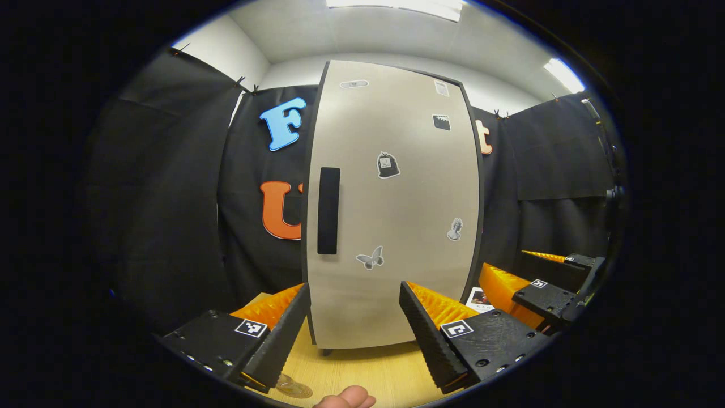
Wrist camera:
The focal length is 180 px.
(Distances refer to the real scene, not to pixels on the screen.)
Going straight from the spot at pixel (345, 301) to the spot at pixel (473, 246) covers 0.309 m.
The camera sees the spot at pixel (414, 299) at a depth of 0.114 m.
Out of the spot at pixel (245, 139) and the spot at pixel (322, 130), closest to the camera is the spot at pixel (322, 130).
Measured from the camera, the spot at pixel (345, 301) is 0.327 m away.
In this image, the depth of the spot at pixel (405, 122) is roughly 0.337 m.
A string stretched from the spot at pixel (414, 299) to the spot at pixel (393, 178) would measure 0.260 m.
From where the picture was taken, the spot at pixel (473, 246) is about 0.341 m away.
